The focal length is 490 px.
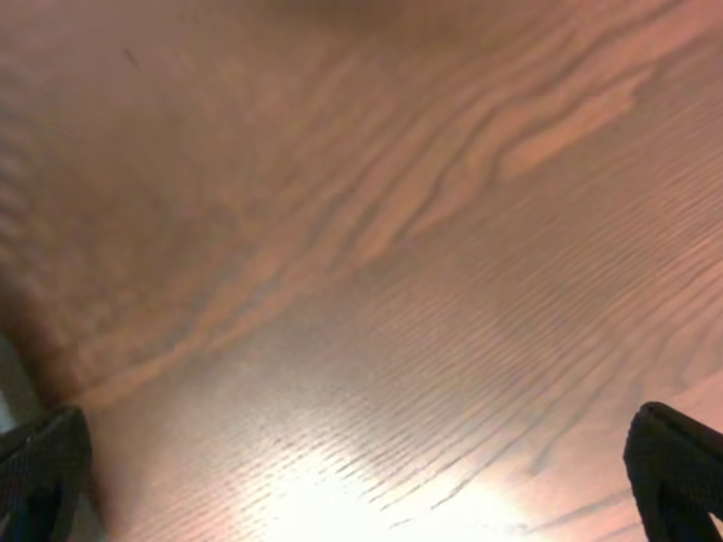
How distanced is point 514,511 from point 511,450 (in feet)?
0.136

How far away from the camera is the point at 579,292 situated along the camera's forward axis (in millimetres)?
318

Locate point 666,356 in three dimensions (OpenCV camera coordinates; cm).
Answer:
(20.1, 5.6, 32.0)

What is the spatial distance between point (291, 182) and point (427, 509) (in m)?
0.234

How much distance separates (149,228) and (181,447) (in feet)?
0.483

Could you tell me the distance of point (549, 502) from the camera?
0.325 meters

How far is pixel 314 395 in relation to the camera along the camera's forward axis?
323mm

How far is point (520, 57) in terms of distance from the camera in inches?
12.28

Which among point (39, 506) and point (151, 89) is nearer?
point (39, 506)

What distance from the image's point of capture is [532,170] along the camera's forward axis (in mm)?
315

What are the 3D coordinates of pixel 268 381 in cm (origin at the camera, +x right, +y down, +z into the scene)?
(-6.1, 7.3, 32.2)

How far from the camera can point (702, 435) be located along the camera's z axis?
2.96 inches

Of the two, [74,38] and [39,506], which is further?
[74,38]

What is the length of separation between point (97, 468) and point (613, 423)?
13.61 inches

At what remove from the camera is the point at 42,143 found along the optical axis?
31.7 centimetres

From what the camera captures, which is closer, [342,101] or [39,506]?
[39,506]

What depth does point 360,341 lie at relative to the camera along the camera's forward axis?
0.321 metres

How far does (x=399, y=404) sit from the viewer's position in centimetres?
32.2

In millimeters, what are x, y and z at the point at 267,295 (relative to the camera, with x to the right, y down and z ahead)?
(-61, 16, 320)

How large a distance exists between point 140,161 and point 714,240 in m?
0.378

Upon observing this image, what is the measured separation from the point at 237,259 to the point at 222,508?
16.7 cm
